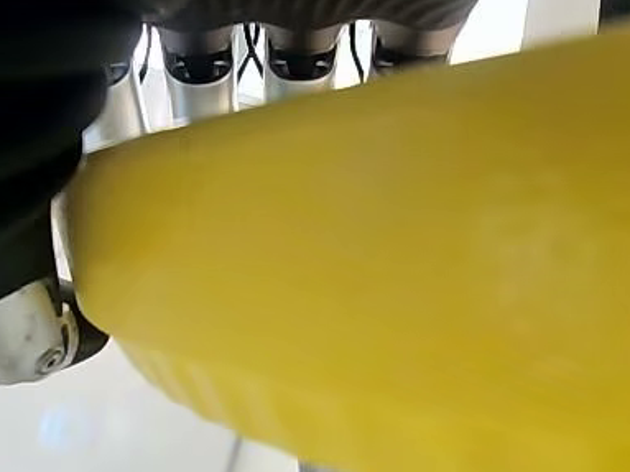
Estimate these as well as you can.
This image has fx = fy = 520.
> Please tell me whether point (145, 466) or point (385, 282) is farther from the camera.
Point (145, 466).
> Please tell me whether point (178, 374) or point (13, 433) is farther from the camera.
Point (13, 433).
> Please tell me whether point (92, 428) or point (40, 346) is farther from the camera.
Point (92, 428).
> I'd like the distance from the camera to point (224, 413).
8.6cm.
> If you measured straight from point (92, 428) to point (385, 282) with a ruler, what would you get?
74.5cm.
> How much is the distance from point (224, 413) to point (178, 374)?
1.0cm.
